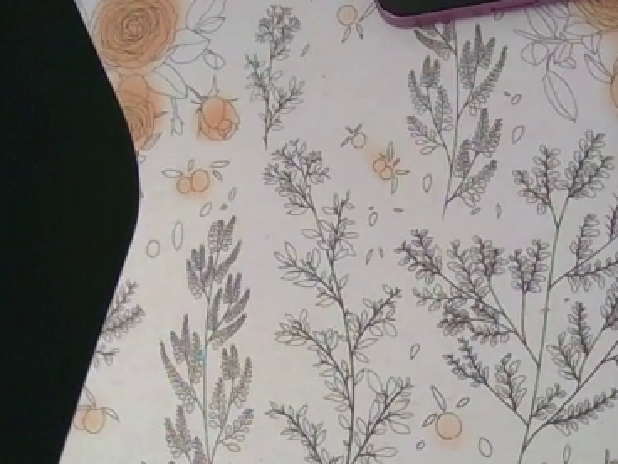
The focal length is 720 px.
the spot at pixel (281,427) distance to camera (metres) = 0.26
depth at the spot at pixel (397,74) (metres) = 0.27
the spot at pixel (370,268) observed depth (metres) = 0.26
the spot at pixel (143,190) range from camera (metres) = 0.29
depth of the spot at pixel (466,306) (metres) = 0.25
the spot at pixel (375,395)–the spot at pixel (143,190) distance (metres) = 0.12
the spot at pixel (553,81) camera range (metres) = 0.26
